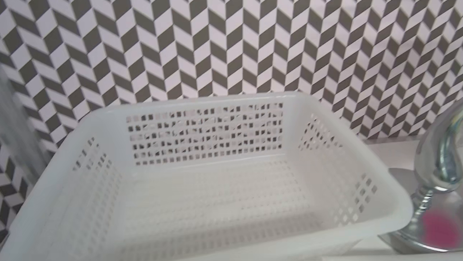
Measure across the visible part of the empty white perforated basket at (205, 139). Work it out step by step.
Physical size ≈ 35.6 cm
Edge pixels: (19, 213), (391, 177)
Apparent size = sqrt((391 - 19)^2 + (213 - 177)^2) = 374 px
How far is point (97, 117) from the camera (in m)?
0.345
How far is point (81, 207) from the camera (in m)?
0.288
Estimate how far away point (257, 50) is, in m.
0.382
